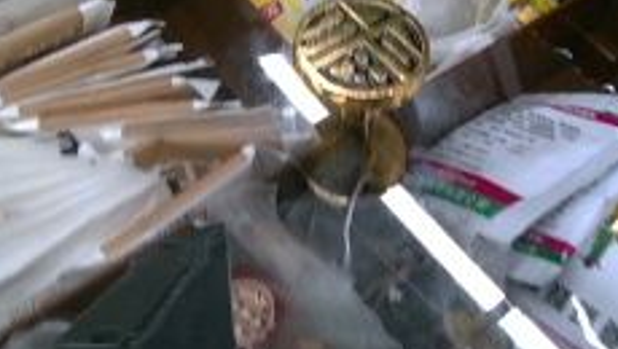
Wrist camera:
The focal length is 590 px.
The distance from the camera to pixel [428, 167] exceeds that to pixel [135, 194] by 4 centimetres.
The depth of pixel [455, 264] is 14 centimetres.
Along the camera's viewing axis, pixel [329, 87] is 14 centimetres out.
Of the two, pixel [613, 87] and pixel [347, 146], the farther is pixel [613, 87].
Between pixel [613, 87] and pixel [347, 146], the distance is 13 centimetres.
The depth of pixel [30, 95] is 19 centimetres.
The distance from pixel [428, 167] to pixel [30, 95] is 13 centimetres.
